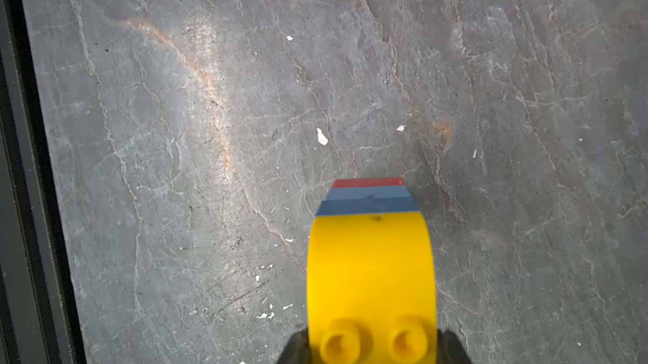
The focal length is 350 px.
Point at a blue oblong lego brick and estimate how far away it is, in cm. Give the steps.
Position in the image: (360, 205)
Endpoints: (319, 208), (415, 203)
Size in the image = √((415 - 319)² + (208 - 203)²) = 96 px
True size ≈ 3.1 cm
Depth = focal length × true size / size in the image = 350 × 3.1 / 96 = 11.3 cm
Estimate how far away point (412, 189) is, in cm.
23.7
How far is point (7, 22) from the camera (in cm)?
22.6
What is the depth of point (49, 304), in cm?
24.5
